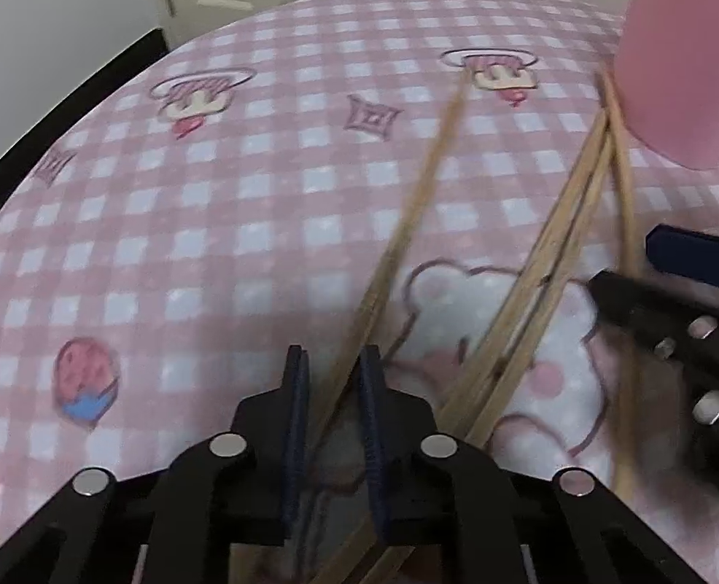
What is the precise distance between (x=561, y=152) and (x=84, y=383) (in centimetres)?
20.2

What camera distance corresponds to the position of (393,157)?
170 millimetres

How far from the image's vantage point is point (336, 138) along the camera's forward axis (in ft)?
0.57

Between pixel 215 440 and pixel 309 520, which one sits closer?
pixel 215 440

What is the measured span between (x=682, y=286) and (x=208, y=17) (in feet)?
4.97

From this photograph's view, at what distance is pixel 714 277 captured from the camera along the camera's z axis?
12.1cm

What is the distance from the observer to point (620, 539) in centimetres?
5.5

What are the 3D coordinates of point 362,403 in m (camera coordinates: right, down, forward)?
(0.001, 0.026, 0.105)

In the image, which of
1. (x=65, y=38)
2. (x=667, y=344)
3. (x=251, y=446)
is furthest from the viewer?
(x=65, y=38)

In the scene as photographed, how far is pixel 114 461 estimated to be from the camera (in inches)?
4.43

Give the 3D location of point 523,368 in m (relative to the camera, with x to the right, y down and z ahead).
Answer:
(0.049, 0.023, 0.127)

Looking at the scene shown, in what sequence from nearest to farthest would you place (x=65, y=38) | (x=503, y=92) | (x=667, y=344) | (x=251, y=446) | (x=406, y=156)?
(x=251, y=446) → (x=667, y=344) → (x=406, y=156) → (x=503, y=92) → (x=65, y=38)

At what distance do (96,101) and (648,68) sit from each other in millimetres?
1598

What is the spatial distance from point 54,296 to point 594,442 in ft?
0.62

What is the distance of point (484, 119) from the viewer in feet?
0.59

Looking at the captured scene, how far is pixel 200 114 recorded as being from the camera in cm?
18.6

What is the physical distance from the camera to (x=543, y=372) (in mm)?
128

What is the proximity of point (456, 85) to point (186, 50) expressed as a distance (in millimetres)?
152

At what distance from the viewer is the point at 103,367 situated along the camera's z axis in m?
0.13

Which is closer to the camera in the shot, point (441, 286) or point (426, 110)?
point (441, 286)

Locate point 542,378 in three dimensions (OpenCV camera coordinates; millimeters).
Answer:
(55, 27, 127)

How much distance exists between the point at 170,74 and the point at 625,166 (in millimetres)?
227

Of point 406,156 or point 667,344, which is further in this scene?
point 406,156
